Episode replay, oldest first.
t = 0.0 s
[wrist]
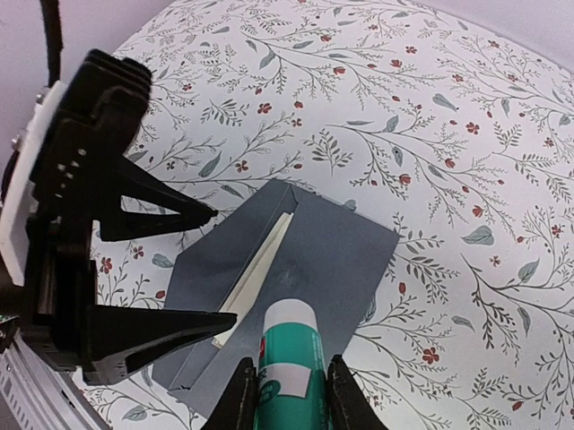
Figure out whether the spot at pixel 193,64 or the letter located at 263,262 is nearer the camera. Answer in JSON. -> {"answer": "letter located at 263,262"}
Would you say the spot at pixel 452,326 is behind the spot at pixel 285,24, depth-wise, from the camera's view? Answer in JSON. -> {"answer": false}
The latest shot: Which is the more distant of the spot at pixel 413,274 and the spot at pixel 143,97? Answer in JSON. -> {"answer": "spot at pixel 413,274"}
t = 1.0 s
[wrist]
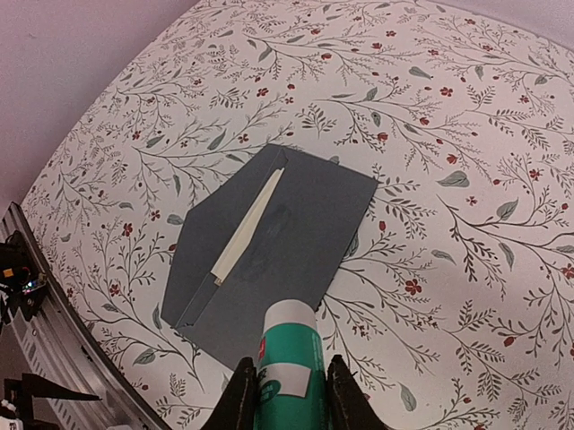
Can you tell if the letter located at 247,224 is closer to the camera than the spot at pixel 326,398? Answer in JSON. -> {"answer": false}
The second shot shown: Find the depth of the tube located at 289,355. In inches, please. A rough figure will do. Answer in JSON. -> {"answer_in": 4}
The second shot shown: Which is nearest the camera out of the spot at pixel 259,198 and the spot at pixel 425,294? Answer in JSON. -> {"answer": "spot at pixel 425,294"}
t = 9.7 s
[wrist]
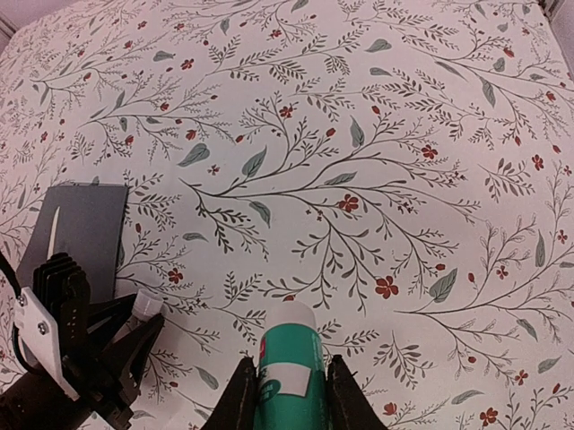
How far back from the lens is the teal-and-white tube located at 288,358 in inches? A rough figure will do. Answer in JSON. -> {"answer_in": 3}
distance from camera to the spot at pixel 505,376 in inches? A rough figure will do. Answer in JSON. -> {"answer_in": 8}
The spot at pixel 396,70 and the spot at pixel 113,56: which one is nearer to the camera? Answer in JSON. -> {"answer": "spot at pixel 396,70"}
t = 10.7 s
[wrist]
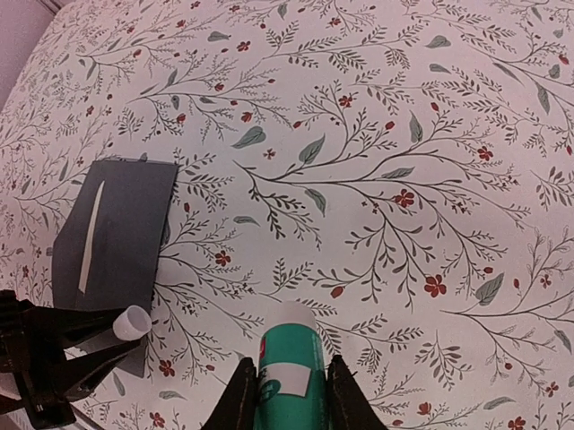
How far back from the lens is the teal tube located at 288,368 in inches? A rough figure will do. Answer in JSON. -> {"answer_in": 3}
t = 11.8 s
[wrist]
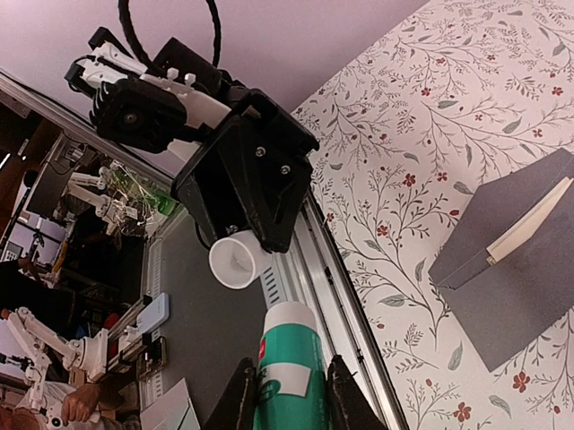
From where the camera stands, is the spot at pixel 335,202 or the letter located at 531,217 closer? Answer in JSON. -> {"answer": "letter located at 531,217"}
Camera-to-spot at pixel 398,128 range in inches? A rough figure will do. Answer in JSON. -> {"answer_in": 17}
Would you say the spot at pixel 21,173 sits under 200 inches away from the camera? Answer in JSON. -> {"answer": true}
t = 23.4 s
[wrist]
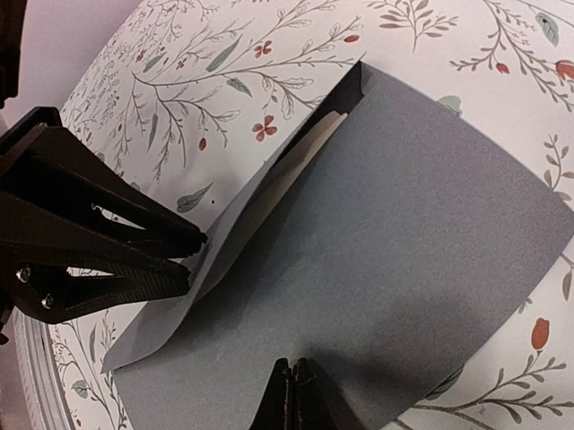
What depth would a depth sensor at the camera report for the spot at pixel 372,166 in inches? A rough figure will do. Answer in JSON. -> {"answer_in": 4}
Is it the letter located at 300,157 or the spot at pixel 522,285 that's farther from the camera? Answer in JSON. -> {"answer": "letter located at 300,157"}
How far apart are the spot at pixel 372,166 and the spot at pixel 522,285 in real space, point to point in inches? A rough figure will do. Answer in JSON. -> {"answer_in": 3}
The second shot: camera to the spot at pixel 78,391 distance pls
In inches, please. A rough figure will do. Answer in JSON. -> {"answer_in": 11}
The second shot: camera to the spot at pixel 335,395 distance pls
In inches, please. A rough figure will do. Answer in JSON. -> {"answer_in": 3}
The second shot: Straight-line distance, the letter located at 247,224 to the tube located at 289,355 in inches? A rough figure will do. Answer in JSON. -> {"answer_in": 8}
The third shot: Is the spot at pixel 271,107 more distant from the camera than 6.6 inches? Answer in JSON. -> {"answer": true}
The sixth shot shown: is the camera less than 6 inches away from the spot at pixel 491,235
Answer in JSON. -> {"answer": true}
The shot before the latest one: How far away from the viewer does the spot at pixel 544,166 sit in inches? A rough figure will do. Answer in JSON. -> {"answer_in": 10}
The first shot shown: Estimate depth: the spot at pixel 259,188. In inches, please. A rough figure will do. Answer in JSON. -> {"answer_in": 12}
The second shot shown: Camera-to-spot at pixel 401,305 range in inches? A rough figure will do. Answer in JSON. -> {"answer_in": 9}
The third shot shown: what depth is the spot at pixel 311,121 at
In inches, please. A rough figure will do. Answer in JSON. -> {"answer_in": 11}
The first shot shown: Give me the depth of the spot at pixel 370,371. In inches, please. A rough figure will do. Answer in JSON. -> {"answer_in": 8}
